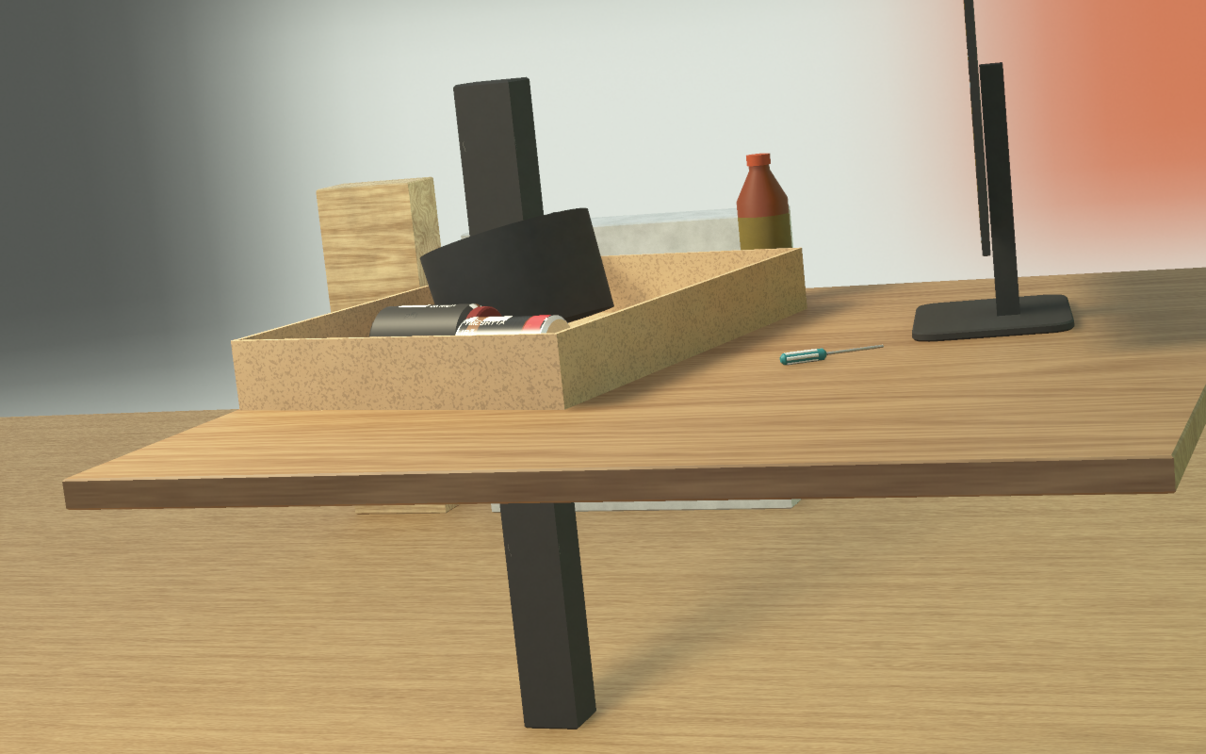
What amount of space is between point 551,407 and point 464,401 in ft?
0.328

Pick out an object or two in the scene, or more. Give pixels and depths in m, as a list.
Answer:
- pot (525, 269): 2.337 m

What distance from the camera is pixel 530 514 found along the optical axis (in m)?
3.887

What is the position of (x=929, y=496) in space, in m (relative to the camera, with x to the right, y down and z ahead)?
(0.259, 0.095, 1.697)

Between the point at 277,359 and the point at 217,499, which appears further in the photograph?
the point at 277,359

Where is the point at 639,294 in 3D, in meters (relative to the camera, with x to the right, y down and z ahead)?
(0.046, -0.104, 2.697)

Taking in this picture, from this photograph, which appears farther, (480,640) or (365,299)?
(365,299)

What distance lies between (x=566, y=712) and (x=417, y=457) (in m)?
2.096

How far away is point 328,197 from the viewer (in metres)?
5.788

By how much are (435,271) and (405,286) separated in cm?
339.5

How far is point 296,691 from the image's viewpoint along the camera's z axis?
4.357 metres

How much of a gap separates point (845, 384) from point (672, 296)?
28.7 cm

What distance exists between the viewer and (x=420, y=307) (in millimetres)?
2309

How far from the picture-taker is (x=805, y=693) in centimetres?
401.5

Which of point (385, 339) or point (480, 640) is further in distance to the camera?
point (480, 640)

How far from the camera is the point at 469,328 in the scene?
221.3 centimetres

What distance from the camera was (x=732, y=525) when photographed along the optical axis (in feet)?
17.644

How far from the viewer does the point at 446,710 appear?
13.565ft
